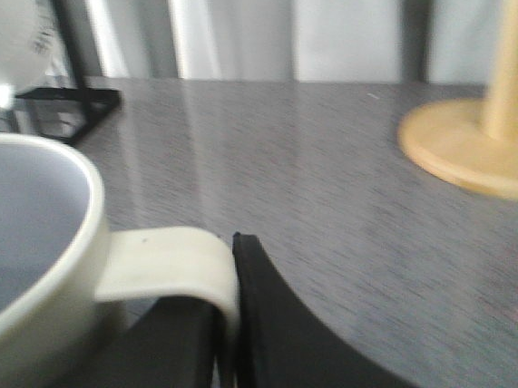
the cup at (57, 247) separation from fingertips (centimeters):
4.7
